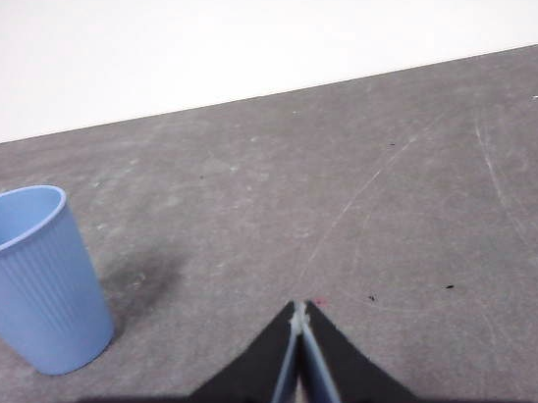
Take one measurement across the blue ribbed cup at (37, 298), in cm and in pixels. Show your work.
Actual size ≈ 12.4 cm
Edge pixels: (0, 195), (65, 372)
Apparent size = √((65 − 0)² + (372 − 195)²) = 189 px
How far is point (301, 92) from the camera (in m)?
0.711
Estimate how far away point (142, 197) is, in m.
0.493
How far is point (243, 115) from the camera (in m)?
0.667
